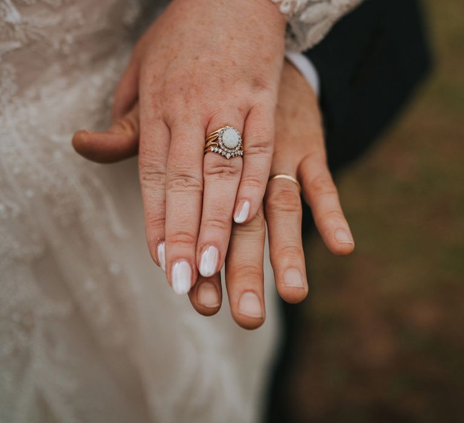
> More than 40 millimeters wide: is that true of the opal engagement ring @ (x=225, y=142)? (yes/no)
No
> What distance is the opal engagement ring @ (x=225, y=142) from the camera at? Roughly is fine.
Approx. 299 millimeters
